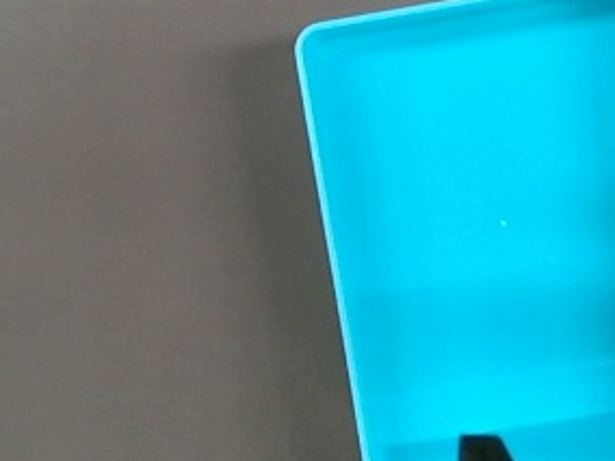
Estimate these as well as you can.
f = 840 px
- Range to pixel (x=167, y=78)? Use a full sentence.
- The distance between the lens and pixel (x=167, y=78) is 0.559 m.
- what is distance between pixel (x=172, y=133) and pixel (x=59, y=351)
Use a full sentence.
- Measured in 3D, the distance from pixel (x=172, y=133) to pixel (x=59, y=351) is 0.179 m.
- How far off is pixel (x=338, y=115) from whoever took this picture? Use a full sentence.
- As far as I can tell, pixel (x=338, y=115) is 0.568 m from the camera.
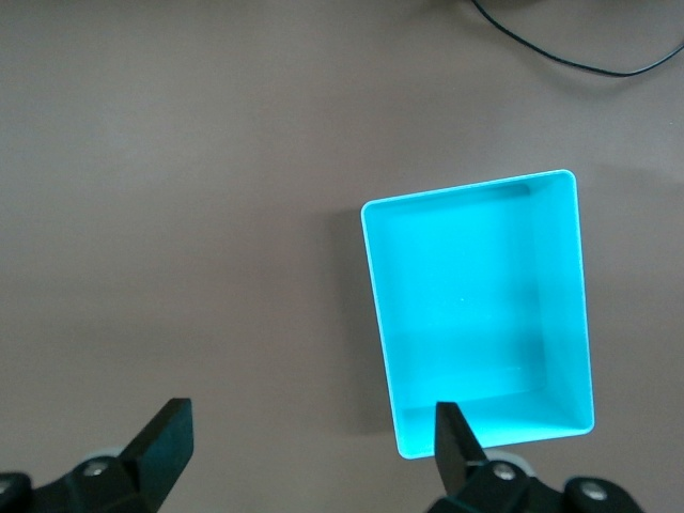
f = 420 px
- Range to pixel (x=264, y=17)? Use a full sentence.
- The distance between the lens and pixel (x=264, y=17) is 0.534 m.
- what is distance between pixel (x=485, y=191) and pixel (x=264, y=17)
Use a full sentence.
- Measured in 3D, the distance from pixel (x=485, y=191) to pixel (x=264, y=17) is 0.372 m.
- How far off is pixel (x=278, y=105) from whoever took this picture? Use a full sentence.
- As far as I can tell, pixel (x=278, y=105) is 0.549 m from the camera.
